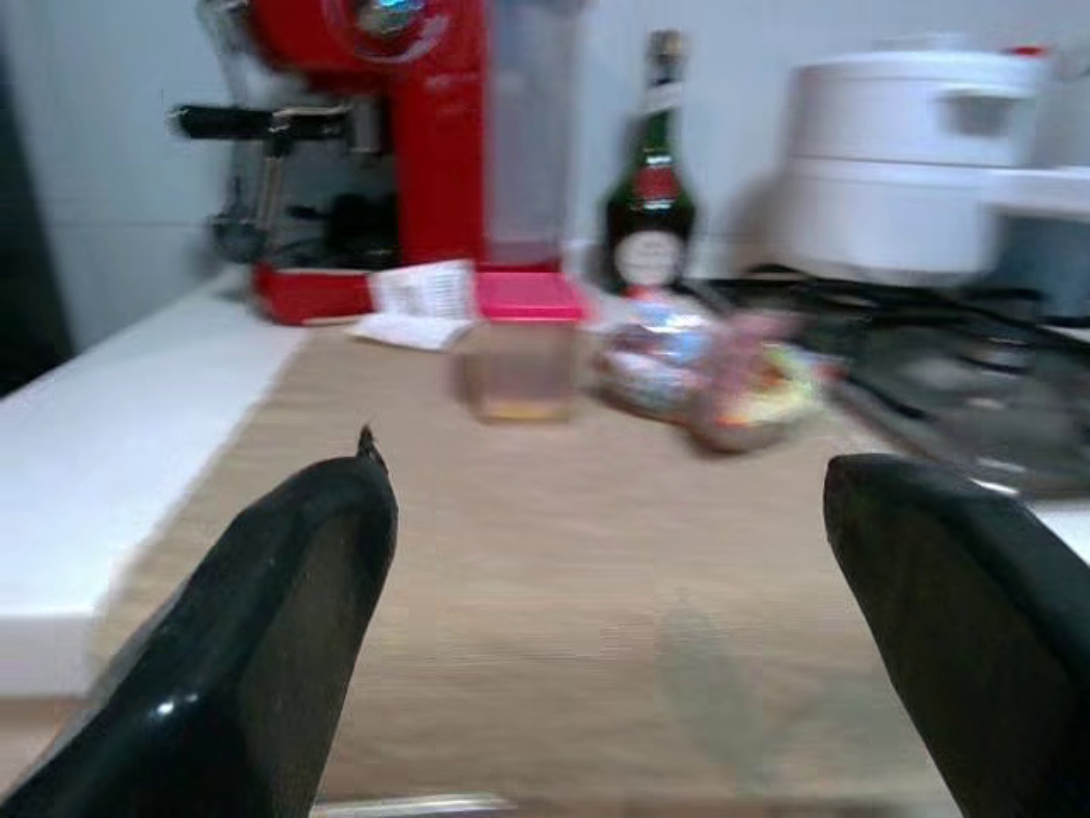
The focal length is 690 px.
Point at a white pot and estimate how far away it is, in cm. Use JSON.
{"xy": [876, 106], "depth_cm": 50.6}
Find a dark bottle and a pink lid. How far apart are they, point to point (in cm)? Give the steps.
Dark bottle: at (649, 208), depth ≈ 62.6 cm
Pink lid: at (508, 297), depth ≈ 35.5 cm
Gap in the image plane ≈ 16.7 cm
Depth gap = 62.6 - 35.5 = 27.1 cm
Distance = √(gap in the image plane² + depth gap²) = √(16.7² + 27.1²) = 31.8 cm
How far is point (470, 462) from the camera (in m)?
0.32
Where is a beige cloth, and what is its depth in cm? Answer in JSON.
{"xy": [619, 617], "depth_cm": 23.2}
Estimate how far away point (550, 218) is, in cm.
53.8
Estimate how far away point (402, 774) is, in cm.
23.9
